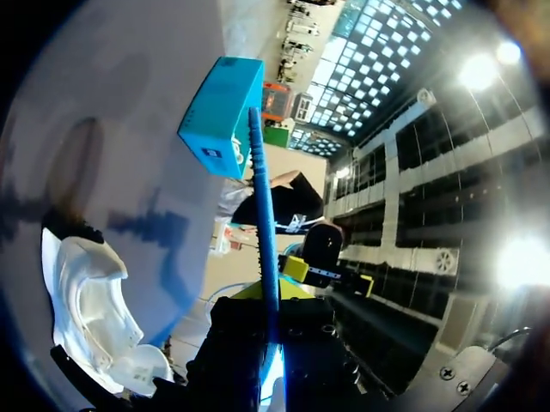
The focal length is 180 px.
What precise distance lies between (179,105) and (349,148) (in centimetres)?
894.2

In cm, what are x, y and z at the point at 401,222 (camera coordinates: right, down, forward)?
(420.6, 41.1, 487.9)

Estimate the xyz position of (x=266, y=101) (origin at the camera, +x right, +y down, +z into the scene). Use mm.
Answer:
(-135, -2202, 3215)

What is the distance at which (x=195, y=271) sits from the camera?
0.784 meters

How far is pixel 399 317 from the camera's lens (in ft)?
12.594

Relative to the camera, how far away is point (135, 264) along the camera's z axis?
0.956ft

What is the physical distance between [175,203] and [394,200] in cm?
654.3

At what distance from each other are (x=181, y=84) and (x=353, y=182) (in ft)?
26.747

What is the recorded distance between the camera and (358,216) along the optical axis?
6.780 meters

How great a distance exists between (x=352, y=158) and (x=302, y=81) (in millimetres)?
4153

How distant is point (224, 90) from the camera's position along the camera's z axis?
380 millimetres

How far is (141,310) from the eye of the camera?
1.001 feet

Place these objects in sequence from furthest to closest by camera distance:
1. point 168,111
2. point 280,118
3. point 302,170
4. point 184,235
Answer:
point 280,118
point 302,170
point 184,235
point 168,111

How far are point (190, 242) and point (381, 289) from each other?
6388 mm

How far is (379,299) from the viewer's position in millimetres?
4877

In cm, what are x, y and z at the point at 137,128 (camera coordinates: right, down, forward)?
(-22.9, -13.9, 22.0)

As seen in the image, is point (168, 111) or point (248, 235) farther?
point (248, 235)

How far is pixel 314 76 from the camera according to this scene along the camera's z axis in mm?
5322

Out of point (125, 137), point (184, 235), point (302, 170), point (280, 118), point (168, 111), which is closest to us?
point (125, 137)

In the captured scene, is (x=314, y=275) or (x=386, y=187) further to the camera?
(x=386, y=187)

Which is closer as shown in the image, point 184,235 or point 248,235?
point 184,235

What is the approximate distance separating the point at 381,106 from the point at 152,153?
8.295 meters

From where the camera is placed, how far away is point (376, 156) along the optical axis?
20.903ft
